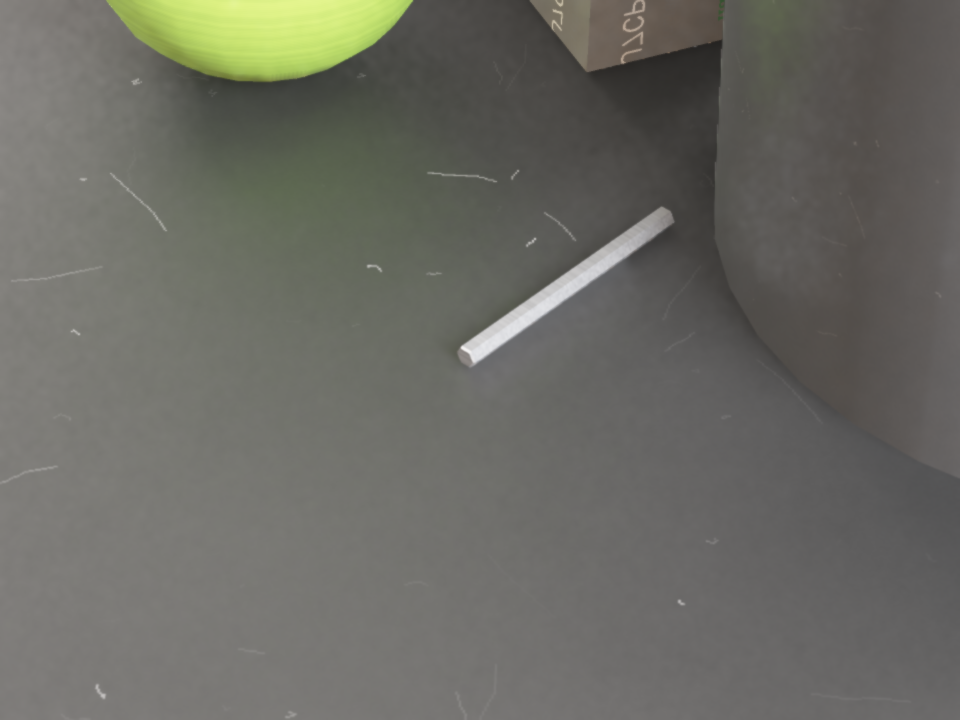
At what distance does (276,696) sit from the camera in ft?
2.142

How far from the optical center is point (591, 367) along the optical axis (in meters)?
0.729

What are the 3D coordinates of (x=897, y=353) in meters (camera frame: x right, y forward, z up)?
(0.084, 0.697, 0.001)

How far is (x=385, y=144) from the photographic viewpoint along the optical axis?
31.00 inches

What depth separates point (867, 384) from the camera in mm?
708

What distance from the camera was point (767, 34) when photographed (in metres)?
0.694

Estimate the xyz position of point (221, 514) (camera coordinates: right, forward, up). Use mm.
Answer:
(-52, 691, -31)

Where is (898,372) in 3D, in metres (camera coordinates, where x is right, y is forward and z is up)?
(0.085, 0.699, -0.003)

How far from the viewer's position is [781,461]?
2.322ft

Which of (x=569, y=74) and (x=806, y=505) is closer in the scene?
(x=806, y=505)

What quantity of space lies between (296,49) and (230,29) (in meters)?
0.016

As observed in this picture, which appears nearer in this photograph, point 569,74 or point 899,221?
point 899,221

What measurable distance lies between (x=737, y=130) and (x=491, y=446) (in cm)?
8.5

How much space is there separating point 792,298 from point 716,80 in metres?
0.106

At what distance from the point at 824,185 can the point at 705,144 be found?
0.336 ft

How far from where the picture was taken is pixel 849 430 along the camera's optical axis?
0.716 metres

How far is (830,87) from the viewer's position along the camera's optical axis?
26.58 inches

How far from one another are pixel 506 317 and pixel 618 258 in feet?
0.111

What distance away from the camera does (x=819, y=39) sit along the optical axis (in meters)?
0.673

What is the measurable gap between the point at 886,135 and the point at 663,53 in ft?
0.512
